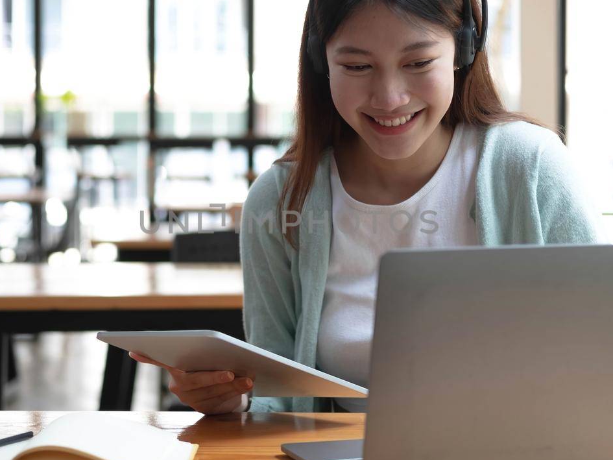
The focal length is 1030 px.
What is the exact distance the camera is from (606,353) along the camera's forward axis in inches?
37.6

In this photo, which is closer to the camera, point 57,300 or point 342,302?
point 342,302

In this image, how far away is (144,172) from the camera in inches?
384

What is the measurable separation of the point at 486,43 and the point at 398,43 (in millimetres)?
260

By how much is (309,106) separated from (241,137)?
26.4 feet

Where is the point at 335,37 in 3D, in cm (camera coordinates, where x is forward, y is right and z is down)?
(141, 4, -26)

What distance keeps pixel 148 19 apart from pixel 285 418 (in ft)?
29.1

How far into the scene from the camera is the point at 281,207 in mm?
1558

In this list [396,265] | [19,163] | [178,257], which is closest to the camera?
[396,265]

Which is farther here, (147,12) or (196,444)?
(147,12)

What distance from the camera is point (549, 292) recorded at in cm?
93

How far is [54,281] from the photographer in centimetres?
271

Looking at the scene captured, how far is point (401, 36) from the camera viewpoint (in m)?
1.36

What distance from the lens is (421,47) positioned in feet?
4.47

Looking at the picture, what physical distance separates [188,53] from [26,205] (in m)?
2.11

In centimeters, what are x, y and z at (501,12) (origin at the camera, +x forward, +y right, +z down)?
(567, 107, -120)

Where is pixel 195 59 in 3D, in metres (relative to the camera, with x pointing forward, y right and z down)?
(9.85, -1.07, -1.64)

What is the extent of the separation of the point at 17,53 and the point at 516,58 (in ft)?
20.1

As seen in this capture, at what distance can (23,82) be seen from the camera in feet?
32.0

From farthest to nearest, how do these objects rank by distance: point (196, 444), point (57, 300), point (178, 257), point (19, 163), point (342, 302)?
point (19, 163) → point (178, 257) → point (57, 300) → point (342, 302) → point (196, 444)

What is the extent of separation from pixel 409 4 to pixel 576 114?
234 inches

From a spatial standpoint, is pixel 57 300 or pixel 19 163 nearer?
pixel 57 300

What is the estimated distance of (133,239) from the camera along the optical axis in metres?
3.78
